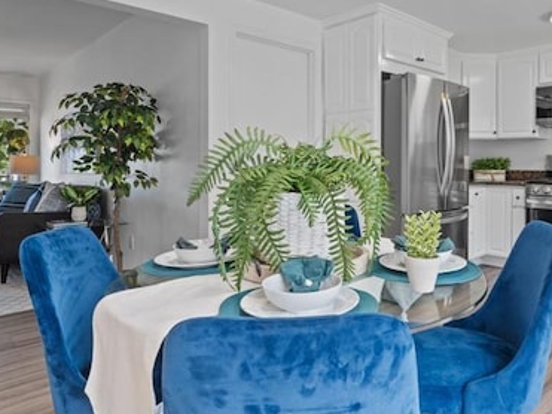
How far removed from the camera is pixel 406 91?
3163mm

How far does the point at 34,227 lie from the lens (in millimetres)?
4378

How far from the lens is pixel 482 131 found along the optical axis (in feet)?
14.6

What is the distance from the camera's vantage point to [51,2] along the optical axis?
12.7 ft

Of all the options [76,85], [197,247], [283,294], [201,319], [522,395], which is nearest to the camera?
[201,319]

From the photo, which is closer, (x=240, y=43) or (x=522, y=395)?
(x=522, y=395)

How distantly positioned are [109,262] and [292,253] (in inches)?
28.9

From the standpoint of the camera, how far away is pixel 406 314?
1.04 meters

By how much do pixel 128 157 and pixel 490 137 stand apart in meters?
3.50

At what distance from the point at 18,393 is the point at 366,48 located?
2.90 m

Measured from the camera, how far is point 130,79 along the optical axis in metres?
4.43

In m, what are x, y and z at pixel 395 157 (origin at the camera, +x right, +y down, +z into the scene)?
(0.90, -0.38, 3.28)

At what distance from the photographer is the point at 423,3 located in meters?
3.05

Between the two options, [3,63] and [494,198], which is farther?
[3,63]

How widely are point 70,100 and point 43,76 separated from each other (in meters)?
3.69

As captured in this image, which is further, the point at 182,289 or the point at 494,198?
the point at 494,198

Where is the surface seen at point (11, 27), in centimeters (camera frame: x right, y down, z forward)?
(-251, -175, 469)

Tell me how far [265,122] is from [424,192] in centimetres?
134

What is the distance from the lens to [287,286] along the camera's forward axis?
103 cm

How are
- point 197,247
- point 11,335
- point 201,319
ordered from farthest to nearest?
1. point 11,335
2. point 197,247
3. point 201,319

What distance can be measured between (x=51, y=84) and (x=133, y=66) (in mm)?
3015

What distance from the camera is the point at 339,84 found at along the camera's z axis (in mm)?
3514

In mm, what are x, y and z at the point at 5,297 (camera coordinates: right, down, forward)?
(-2046, 670, 3978)
